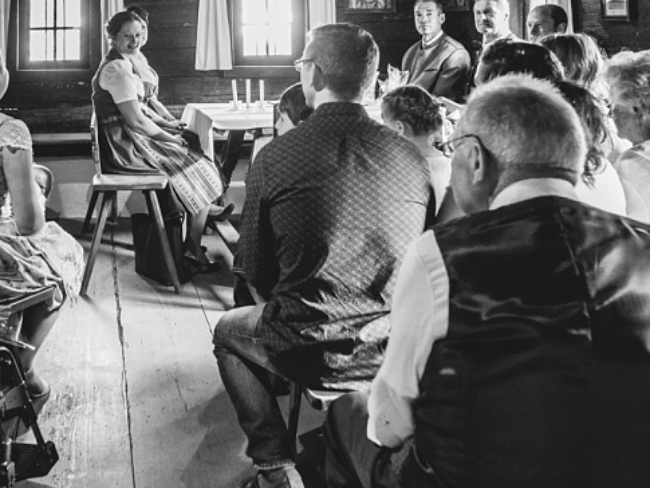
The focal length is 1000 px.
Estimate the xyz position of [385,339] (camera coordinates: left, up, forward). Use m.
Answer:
(-0.16, -0.25, 2.66)

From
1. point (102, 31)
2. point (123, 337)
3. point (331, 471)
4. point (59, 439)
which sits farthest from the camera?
point (102, 31)

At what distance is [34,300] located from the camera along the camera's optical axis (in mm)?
3038

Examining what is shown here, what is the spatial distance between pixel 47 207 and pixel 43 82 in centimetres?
309

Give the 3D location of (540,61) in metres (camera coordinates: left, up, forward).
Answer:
(-0.69, 0.59, 3.32)

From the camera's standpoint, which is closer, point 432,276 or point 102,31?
point 432,276

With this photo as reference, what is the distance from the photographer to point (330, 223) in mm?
2559

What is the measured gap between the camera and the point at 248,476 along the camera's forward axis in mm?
3007

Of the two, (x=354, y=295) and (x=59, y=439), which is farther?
(x=59, y=439)

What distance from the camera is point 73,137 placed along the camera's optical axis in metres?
8.98

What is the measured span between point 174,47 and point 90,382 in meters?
6.45

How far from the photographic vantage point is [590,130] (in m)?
2.60

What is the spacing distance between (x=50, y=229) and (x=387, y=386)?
224cm

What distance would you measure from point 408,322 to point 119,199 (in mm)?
6606

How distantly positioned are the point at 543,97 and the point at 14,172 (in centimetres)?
205

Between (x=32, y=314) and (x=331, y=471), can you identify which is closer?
(x=331, y=471)

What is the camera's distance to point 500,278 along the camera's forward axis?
143cm

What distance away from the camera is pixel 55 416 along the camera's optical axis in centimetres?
351

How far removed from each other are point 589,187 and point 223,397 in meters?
1.80

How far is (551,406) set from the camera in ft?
4.67

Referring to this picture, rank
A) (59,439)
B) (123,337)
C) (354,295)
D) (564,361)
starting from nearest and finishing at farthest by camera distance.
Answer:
(564,361), (354,295), (59,439), (123,337)

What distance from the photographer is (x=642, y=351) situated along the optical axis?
144cm

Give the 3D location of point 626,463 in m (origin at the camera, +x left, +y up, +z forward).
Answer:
(-0.42, -0.31, 1.46)
